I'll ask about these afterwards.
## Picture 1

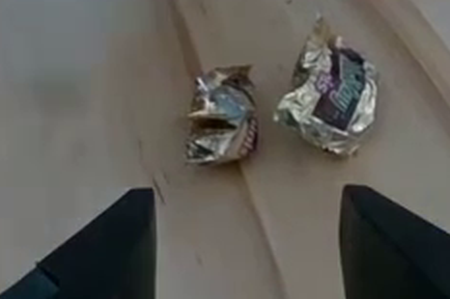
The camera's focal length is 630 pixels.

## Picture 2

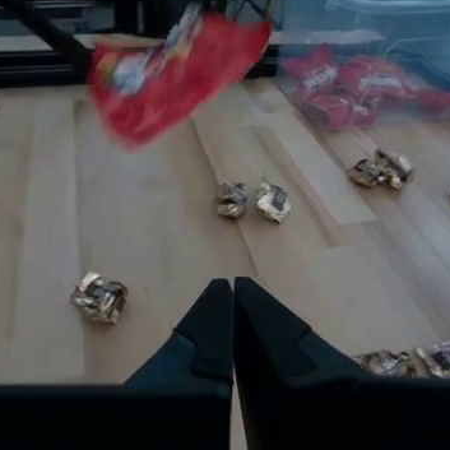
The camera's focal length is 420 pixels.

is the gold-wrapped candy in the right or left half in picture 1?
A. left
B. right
B
